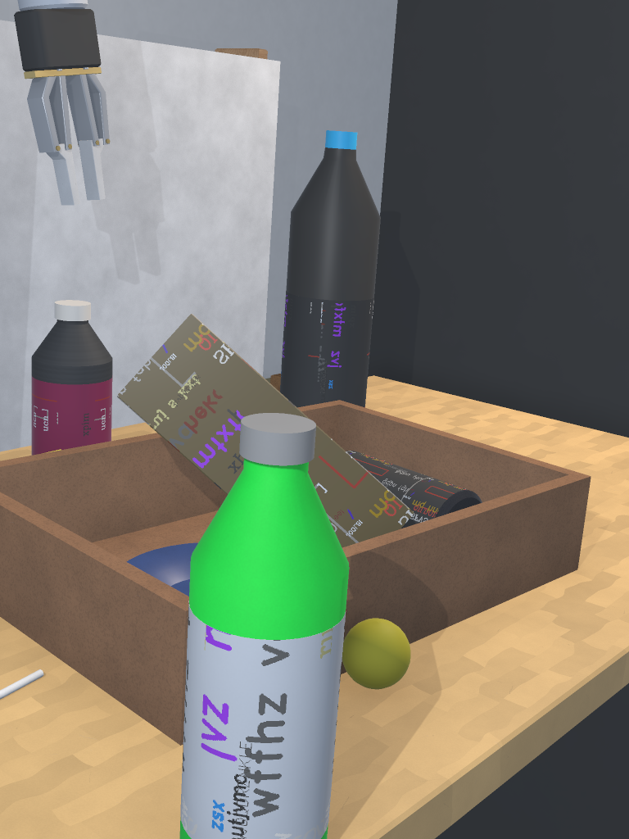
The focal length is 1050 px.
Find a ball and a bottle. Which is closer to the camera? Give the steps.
Ball: at (376, 653), depth ≈ 58.4 cm
Bottle: at (264, 648), depth ≈ 40.5 cm
Depths: 40.5 < 58.4
Closer to the camera: bottle
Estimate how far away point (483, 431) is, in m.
1.17
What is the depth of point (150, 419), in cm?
65.6
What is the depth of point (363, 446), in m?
0.93
